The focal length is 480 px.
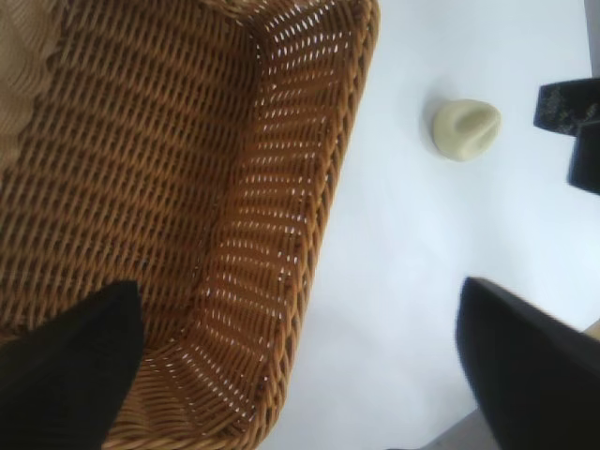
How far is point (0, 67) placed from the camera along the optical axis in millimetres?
257

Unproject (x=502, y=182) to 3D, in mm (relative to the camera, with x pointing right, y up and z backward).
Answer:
(213, 33, -527)

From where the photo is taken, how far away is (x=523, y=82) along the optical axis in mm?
542

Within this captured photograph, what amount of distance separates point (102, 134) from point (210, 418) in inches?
7.00

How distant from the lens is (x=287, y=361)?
26.1 centimetres

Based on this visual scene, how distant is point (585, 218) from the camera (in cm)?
62.0

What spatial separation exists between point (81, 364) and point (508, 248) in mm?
517

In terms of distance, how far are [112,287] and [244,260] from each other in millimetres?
196

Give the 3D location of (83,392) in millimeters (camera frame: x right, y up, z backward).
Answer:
(-42, -34, -92)

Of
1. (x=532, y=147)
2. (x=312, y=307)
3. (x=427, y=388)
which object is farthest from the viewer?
(x=532, y=147)

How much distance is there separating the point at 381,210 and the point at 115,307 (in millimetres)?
346

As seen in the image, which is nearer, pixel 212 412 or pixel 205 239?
pixel 212 412

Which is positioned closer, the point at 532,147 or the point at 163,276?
the point at 163,276

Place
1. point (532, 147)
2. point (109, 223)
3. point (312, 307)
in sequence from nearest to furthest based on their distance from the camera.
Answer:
point (109, 223), point (312, 307), point (532, 147)

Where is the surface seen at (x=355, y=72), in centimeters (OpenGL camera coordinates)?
(2.9, 8.1, -28.2)

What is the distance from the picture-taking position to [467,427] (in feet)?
1.646

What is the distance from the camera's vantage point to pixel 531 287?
1.834 ft

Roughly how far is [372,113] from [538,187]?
0.258 meters

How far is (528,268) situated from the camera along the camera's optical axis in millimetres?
556

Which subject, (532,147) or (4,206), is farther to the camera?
(532,147)

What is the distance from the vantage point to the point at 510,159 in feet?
1.750

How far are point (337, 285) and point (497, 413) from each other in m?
0.305

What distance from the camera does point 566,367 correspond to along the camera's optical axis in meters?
0.078
